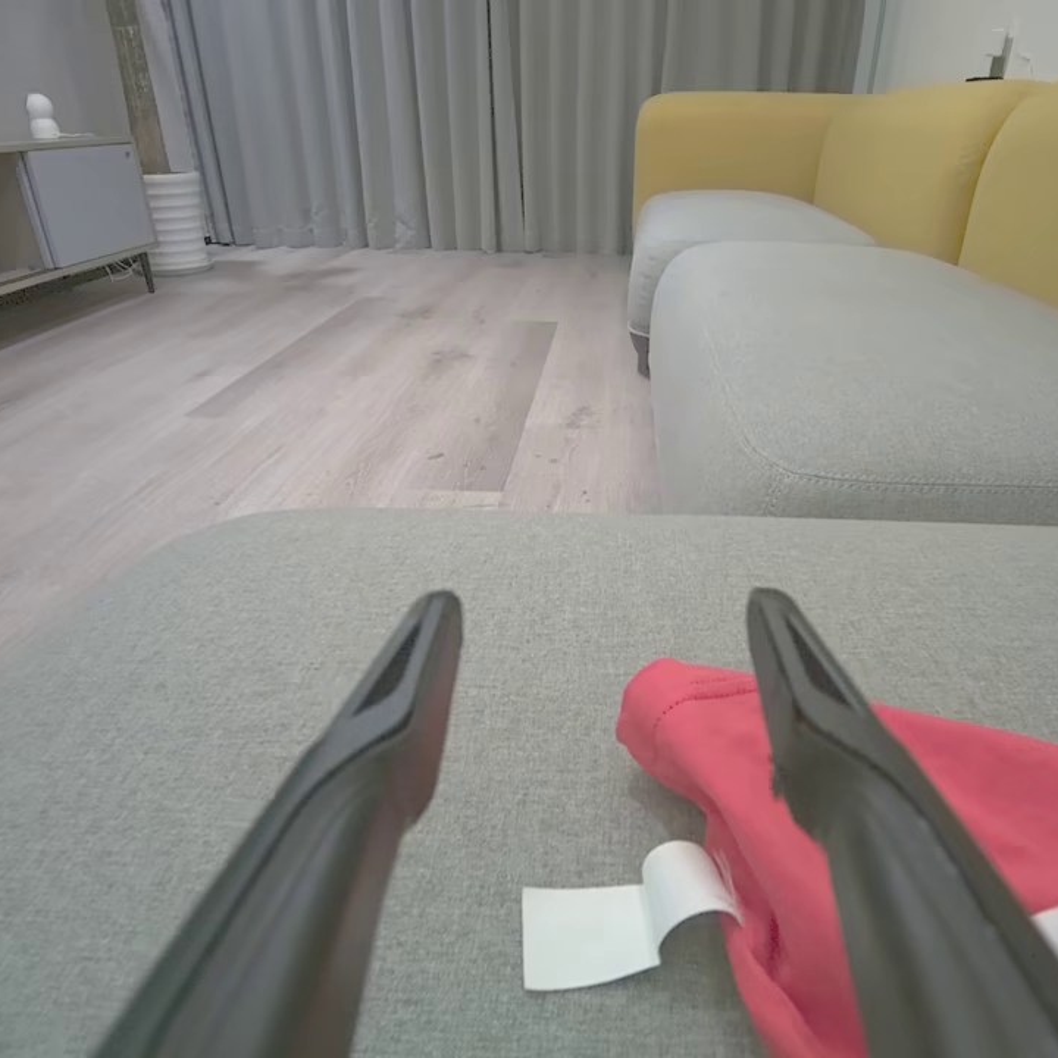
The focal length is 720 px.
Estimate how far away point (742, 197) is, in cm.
225.8
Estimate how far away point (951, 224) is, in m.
1.475
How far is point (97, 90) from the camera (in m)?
2.568
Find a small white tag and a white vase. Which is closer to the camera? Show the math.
Small white tag: at (594, 927), depth ≈ 18.7 cm
White vase: at (175, 210), depth ≈ 267.8 cm
Compare the depths: 18.7 < 267.8
Closer: small white tag
